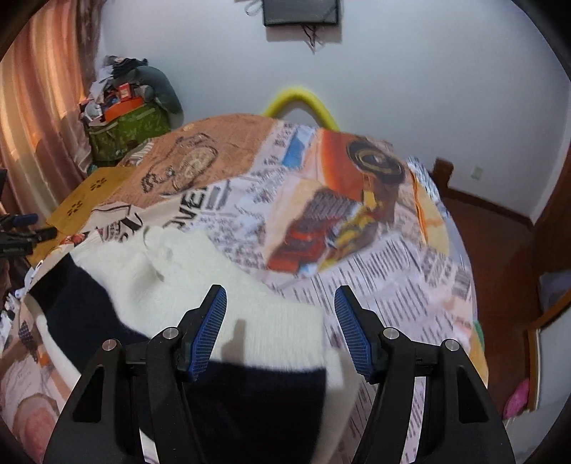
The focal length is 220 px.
depth to the surface at <379, 277>	19.3 centimeters
the surface at <177, 331> → the surface at <362, 60> length	133.9 centimeters
closer one (the surface at <362, 60>, the surface at <306, 272>)	the surface at <306, 272>
